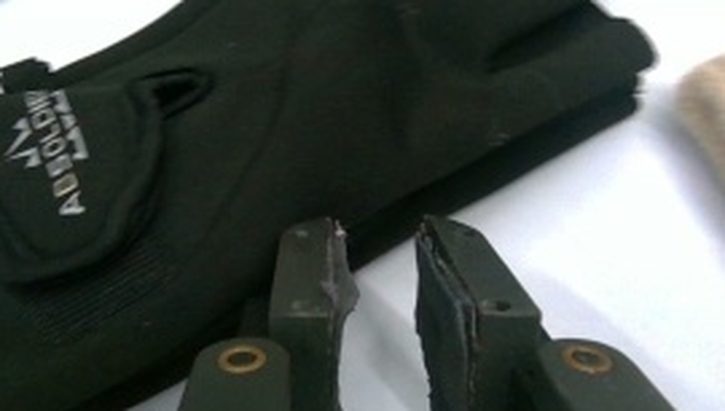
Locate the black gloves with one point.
column 202, row 141
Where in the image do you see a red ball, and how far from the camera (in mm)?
I don't see a red ball.
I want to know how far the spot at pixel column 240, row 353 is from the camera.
67 mm
